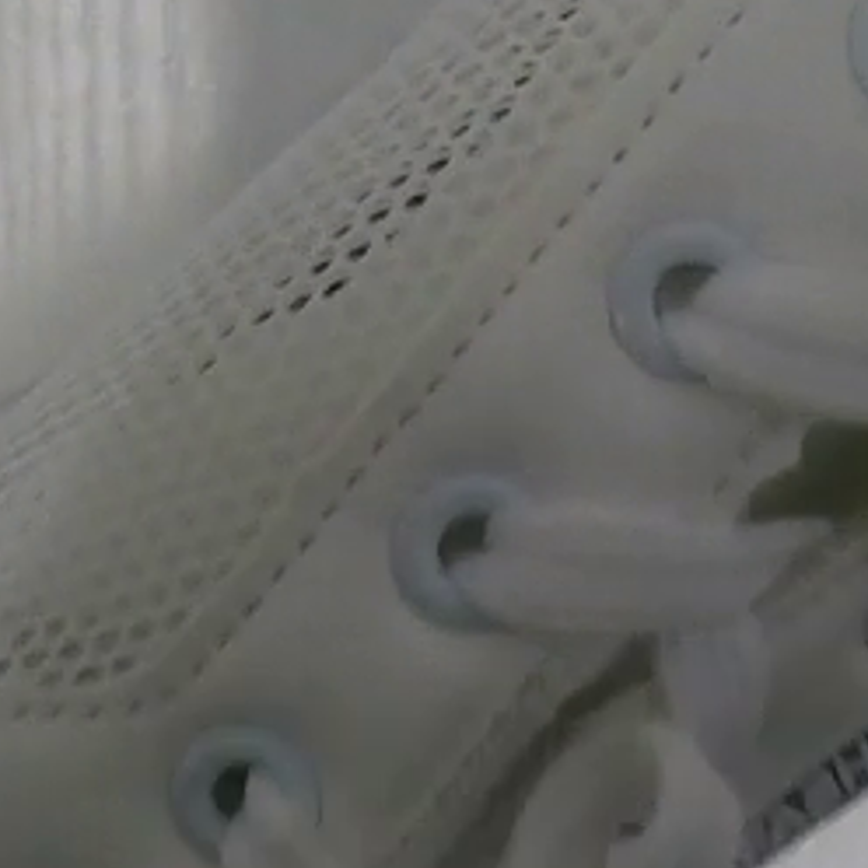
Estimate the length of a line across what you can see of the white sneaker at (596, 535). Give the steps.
Actual size ≈ 6.2 cm
Endpoints: (276, 165), (827, 803)
Size in the image = √((827 − 276)² + (803 − 165)²) = 843 px
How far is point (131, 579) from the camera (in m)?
0.080
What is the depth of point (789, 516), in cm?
8.9
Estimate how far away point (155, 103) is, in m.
0.131
